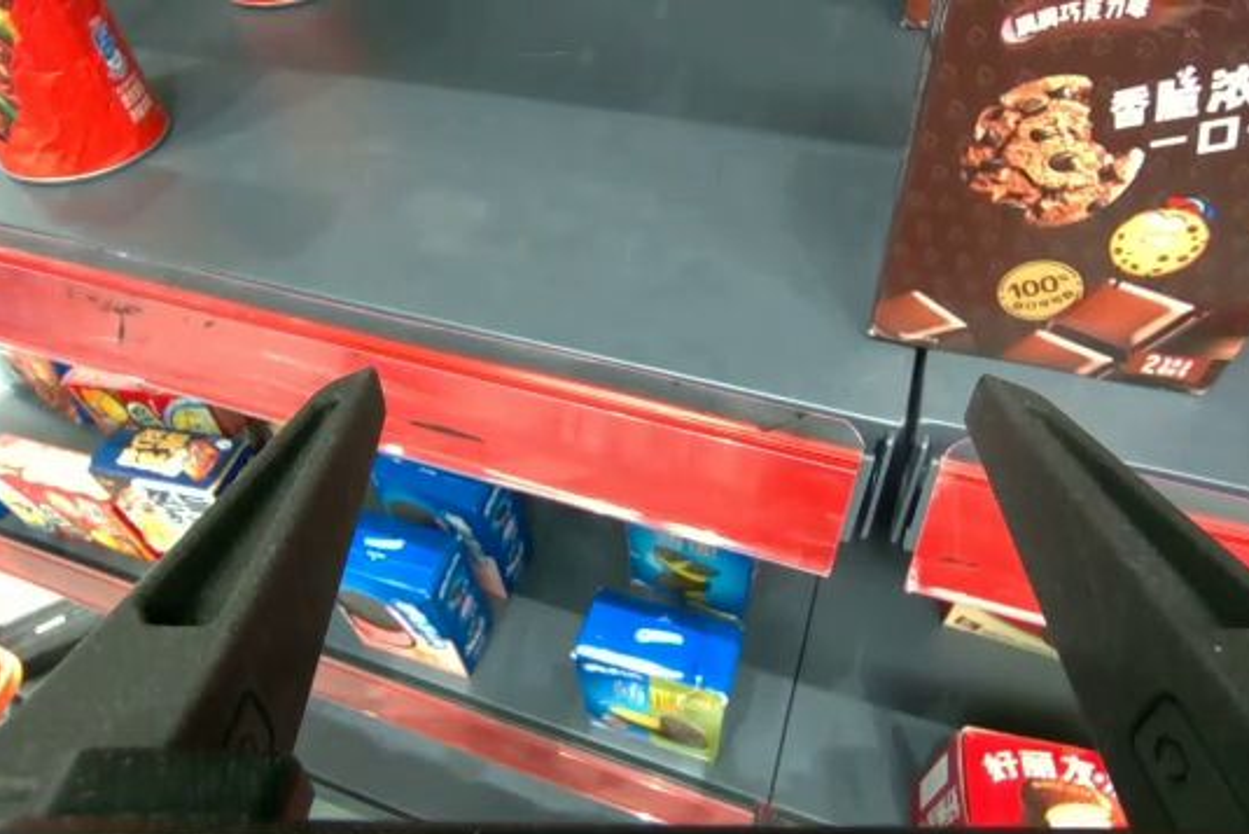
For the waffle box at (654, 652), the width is 3.7 inches.
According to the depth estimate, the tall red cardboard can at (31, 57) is 10.6 inches from the camera.
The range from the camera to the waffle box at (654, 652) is 17.8 inches.
